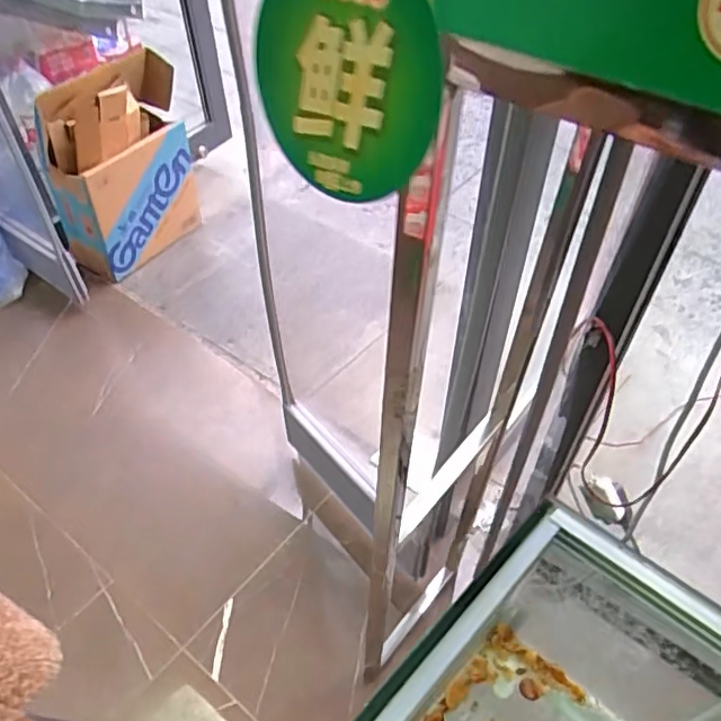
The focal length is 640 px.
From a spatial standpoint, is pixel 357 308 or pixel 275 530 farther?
pixel 357 308

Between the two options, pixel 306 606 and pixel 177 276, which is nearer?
pixel 306 606

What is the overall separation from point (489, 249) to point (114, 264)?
1.349 m

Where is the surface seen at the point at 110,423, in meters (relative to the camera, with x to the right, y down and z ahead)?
(-0.651, 0.164, 1.612)

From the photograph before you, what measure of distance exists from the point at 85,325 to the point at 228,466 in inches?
23.59

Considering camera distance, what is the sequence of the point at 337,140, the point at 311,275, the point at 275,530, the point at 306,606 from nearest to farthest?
the point at 337,140 → the point at 306,606 → the point at 275,530 → the point at 311,275

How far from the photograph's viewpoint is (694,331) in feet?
5.310

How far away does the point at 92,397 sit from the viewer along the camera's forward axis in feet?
5.332

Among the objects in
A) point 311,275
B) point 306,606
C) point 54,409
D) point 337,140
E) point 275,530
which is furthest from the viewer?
point 311,275

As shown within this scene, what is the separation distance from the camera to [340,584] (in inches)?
49.39

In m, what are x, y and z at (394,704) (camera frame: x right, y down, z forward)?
(0.020, 0.198, 0.350)

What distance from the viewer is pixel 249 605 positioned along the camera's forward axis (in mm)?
1236

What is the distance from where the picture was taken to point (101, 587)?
125.1 cm

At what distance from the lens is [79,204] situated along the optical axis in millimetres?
1673

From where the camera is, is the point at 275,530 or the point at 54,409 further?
the point at 54,409

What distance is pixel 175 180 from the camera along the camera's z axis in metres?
1.818

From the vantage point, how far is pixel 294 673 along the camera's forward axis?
115.0 cm

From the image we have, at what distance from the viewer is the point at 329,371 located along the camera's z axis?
1.640 m

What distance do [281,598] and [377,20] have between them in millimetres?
1172

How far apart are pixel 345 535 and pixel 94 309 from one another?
3.123 ft

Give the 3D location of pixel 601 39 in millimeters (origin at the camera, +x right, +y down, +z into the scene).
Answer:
(186, -248, 534)

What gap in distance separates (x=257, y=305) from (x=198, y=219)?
1.388ft

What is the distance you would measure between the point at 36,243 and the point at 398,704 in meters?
1.706
